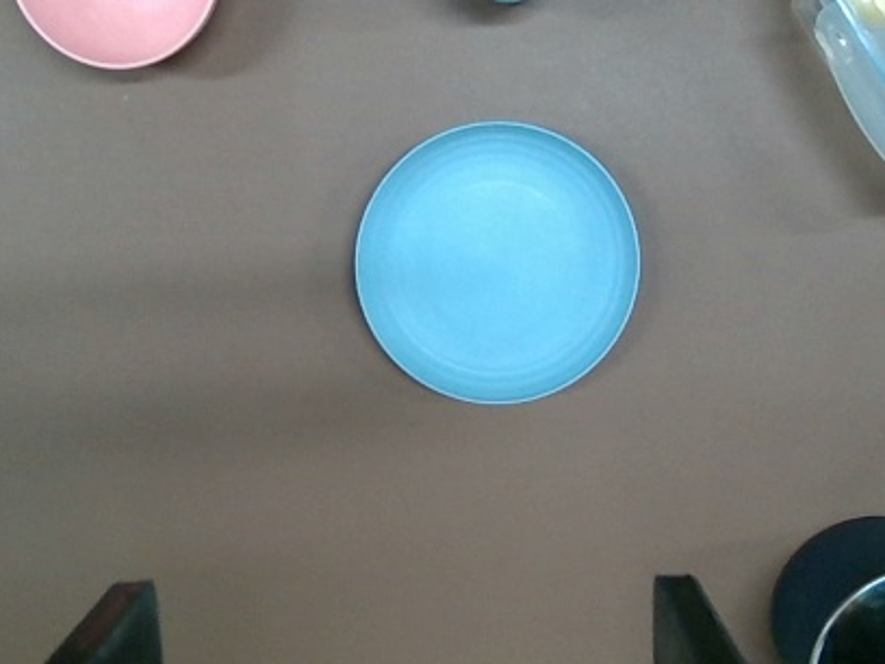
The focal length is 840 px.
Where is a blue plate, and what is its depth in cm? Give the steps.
Pixel: (495, 259)
Opposite edges: (356, 262), (638, 262)
Span in the image = 638 - 356 = 282 px
Actual span ~ 19.9 cm
Distance = focal length * actual span / span in the image = 840 * 19.9 / 282 = 59.3 cm
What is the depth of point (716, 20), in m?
0.580
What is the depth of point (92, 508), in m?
0.632
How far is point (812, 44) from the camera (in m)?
0.582
